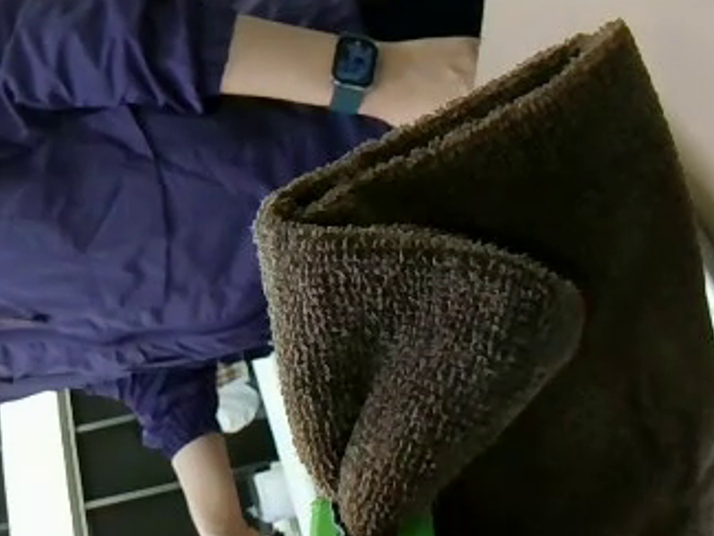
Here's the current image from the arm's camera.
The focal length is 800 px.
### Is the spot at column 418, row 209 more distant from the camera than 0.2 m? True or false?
false

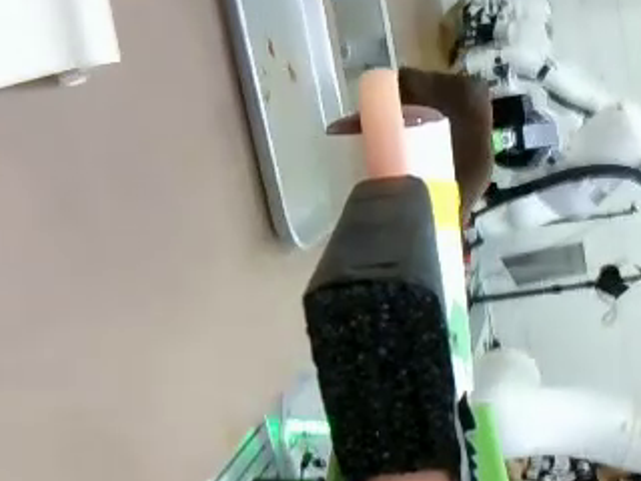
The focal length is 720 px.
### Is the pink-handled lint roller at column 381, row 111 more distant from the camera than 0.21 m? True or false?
false

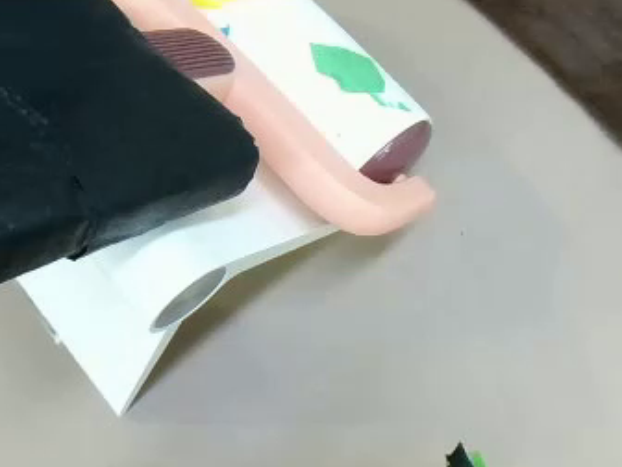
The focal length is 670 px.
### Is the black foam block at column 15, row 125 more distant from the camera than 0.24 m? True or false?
false

